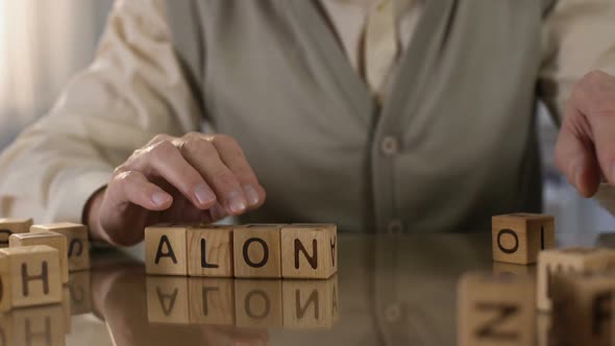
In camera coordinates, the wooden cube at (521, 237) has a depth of 27 inches.
